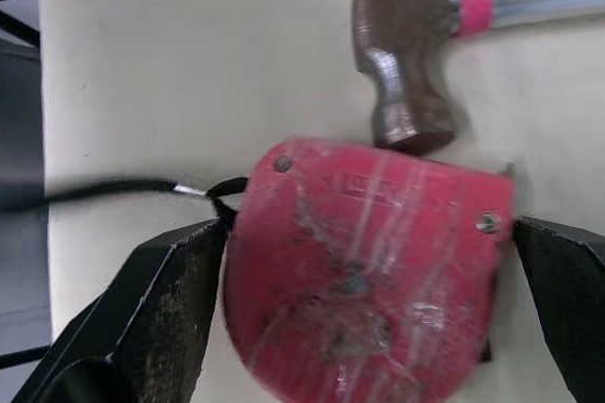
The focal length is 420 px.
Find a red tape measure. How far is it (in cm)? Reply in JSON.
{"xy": [360, 304], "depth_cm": 8.5}
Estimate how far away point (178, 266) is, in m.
0.073
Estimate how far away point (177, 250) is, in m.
0.073
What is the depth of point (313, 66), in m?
0.116
